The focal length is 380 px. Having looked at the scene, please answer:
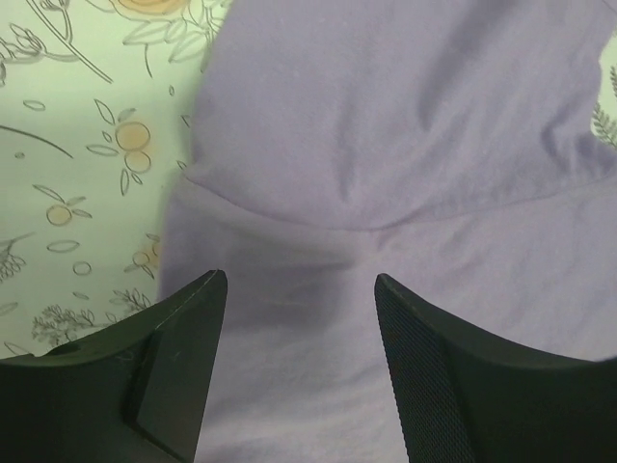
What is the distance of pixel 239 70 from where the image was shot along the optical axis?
0.507 feet

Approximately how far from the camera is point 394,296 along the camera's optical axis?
11.7 centimetres

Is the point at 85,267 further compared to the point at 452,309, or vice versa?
the point at 452,309

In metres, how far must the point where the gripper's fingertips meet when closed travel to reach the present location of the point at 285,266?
0.023

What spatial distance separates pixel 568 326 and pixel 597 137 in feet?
0.347

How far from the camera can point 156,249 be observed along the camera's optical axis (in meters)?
0.158

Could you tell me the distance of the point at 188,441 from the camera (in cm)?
10.6

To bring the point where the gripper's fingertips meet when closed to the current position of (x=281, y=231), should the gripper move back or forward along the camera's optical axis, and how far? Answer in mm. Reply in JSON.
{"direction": "forward", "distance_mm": 19}

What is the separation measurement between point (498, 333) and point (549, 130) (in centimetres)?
10.9

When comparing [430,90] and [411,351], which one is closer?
[411,351]

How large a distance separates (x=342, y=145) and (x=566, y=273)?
149 mm

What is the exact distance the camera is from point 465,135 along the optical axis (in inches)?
7.14

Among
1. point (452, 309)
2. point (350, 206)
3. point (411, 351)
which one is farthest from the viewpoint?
point (452, 309)

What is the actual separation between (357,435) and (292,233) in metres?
0.111

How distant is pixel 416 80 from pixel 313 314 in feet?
0.387

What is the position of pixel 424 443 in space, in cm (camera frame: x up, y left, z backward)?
(-4.9, -2.9, -8.9)

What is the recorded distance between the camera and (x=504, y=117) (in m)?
0.185

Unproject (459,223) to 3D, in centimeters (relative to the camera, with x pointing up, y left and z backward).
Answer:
(0.6, -7.9, -18.8)

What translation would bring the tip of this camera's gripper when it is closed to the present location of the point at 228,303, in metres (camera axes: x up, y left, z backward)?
(-0.012, 0.031, -0.019)

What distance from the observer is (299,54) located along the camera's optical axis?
0.521ft

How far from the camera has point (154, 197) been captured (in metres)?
0.154

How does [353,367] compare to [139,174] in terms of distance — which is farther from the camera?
[353,367]

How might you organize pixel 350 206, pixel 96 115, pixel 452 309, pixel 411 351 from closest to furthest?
pixel 411 351 → pixel 96 115 → pixel 350 206 → pixel 452 309

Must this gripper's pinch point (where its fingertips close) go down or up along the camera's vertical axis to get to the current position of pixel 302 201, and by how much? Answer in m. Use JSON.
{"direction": "up", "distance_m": 0.033}

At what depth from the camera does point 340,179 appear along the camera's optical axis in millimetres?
171

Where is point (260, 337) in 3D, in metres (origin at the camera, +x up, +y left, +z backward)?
(-0.047, 0.018, -0.173)

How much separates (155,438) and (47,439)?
34 millimetres
